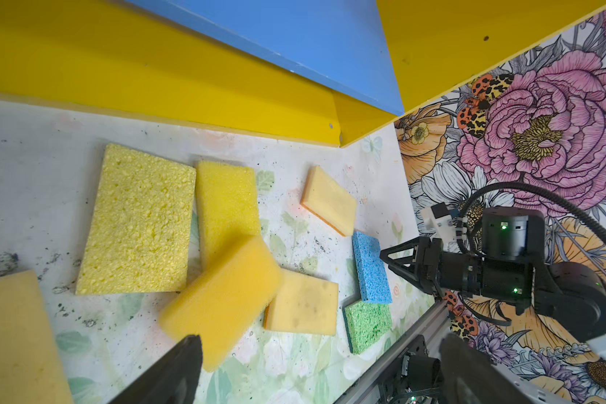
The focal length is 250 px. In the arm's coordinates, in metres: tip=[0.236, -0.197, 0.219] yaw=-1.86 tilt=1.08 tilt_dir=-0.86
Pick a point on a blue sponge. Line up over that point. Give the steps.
Blue sponge: at (376, 293)
Going straight down, the gripper lands at: (173, 331)
Offset right in the image ≈ 0.318 m
Offset up in the image ≈ 0.042 m
Image right, in the arm's axes = (cos(yaw), sin(yaw)) = (cos(-1.86), sin(-1.86)) = (-0.285, -0.958)
Image up, in the arm's axes = (-sin(yaw), cos(yaw)) = (0.958, -0.285)
Move = offset right × image right + offset up × image up = 0.318 × (-0.285, -0.958) + 0.042 × (0.958, -0.285) = (-0.050, -0.317) m
Target = tip + move = (0.236, -0.197) + (-0.050, -0.317) = (0.186, -0.514) m
Distance to move = √((-0.050)² + (-0.317)²) = 0.321 m
Lined up before moving (within 0.02 m)? 0.321 ≥ 0.02, so no
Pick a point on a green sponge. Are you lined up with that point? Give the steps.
Green sponge: at (366, 317)
Going straight down, the gripper lands at: (173, 331)
Offset right in the image ≈ 0.303 m
Offset up in the image ≈ 0.005 m
Image right, in the arm's axes = (cos(yaw), sin(yaw)) = (cos(-1.86), sin(-1.86)) = (-0.285, -0.958)
Image up, in the arm's axes = (-sin(yaw), cos(yaw)) = (0.958, -0.285)
Move = offset right × image right + offset up × image up = 0.303 × (-0.285, -0.958) + 0.005 × (0.958, -0.285) = (-0.082, -0.292) m
Target = tip + move = (0.236, -0.197) + (-0.082, -0.292) = (0.154, -0.489) m
Distance to move = √((-0.082)² + (-0.292)²) = 0.303 m
Lined up (within 0.02 m)? 0.303 ≥ 0.02, so no
